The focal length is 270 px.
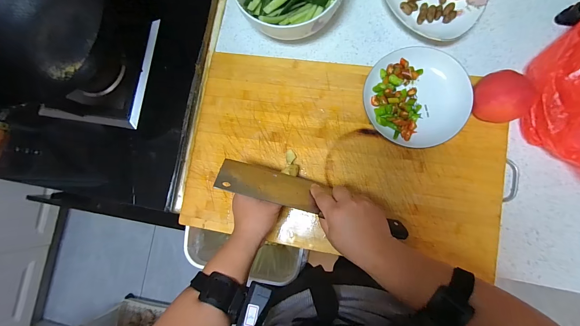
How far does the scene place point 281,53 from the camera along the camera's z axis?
1.780 ft

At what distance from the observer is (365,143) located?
487 mm

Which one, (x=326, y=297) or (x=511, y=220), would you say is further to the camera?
(x=511, y=220)

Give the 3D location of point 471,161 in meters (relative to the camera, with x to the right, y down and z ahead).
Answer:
(0.315, -0.002, 0.464)

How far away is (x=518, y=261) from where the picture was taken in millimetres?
450

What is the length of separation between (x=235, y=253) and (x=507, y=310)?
0.310 m

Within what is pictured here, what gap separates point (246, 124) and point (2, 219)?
1264mm

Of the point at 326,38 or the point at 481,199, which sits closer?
the point at 481,199

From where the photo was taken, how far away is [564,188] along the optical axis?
1.499ft

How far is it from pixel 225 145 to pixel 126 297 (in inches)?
53.25

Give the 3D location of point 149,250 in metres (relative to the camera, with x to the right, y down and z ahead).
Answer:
(-0.742, 0.462, 1.414)

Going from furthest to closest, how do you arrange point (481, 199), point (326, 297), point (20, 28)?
point (20, 28) > point (481, 199) > point (326, 297)

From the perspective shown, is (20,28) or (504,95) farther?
(20,28)

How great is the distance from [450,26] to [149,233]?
59.89 inches

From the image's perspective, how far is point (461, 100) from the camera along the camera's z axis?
44.7cm

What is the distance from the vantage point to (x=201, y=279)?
0.345 meters

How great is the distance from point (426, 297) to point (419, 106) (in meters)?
0.311

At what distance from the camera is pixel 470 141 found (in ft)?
1.535

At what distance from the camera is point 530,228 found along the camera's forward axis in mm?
457

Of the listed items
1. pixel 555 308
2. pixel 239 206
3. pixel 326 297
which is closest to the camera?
pixel 326 297

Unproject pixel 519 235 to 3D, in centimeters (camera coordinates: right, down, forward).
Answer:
(39.4, 12.4, 45.7)

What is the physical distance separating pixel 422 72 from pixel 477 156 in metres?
0.176

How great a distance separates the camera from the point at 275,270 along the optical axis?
0.613 meters
